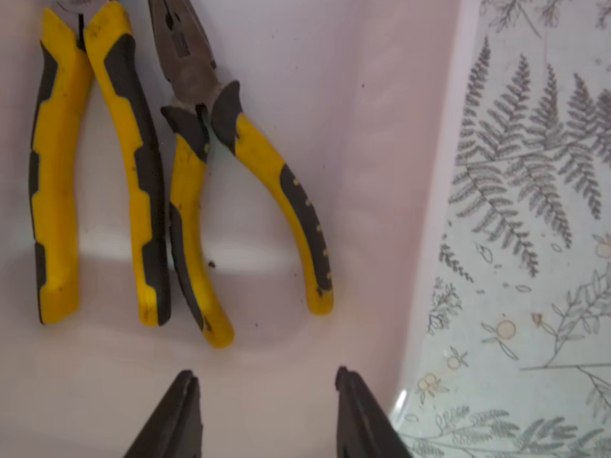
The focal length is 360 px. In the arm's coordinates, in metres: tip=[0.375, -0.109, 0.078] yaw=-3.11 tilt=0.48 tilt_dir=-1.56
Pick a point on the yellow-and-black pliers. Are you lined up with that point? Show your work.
Yellow-and-black pliers: at (85, 47)
Where the gripper would land: (277, 305)
Error right in the picture ≈ -0.078 m
Error up in the picture ≈ 0.102 m
Picture right, in the arm's axes = (cos(yaw), sin(yaw)) = (cos(-3.11), sin(-3.11)) = (-1.000, -0.032)
Picture up, in the arm's axes = (-sin(yaw), cos(yaw)) = (0.032, -1.000)
Move = error right × picture right + error up × picture up = -0.078 × (-1.000, -0.032) + 0.102 × (0.032, -1.000) = (0.081, -0.100) m
Goal = tip + move = (0.375, -0.109) + (0.081, -0.100) = (0.456, -0.209) m
Distance to move = √(0.081² + (-0.100)²) = 0.129 m
Lined up (within 0.02 m)? 0.129 ≥ 0.02, so no
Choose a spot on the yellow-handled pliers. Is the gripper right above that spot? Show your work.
Yellow-handled pliers: at (203, 98)
Where the gripper would land: (277, 305)
Error right in the picture ≈ -0.030 m
Error up in the picture ≈ 0.082 m
Picture right, in the arm's axes = (cos(yaw), sin(yaw)) = (cos(-3.11), sin(-3.11)) = (-1.000, -0.032)
Picture up, in the arm's axes = (-sin(yaw), cos(yaw)) = (0.032, -1.000)
Move = error right × picture right + error up × picture up = -0.030 × (-1.000, -0.032) + 0.082 × (0.032, -1.000) = (0.033, -0.081) m
Goal = tip + move = (0.375, -0.109) + (0.033, -0.081) = (0.408, -0.190) m
Distance to move = √(0.033² + (-0.081)²) = 0.087 m
Lined up (within 0.02 m)? 0.087 ≥ 0.02, so no
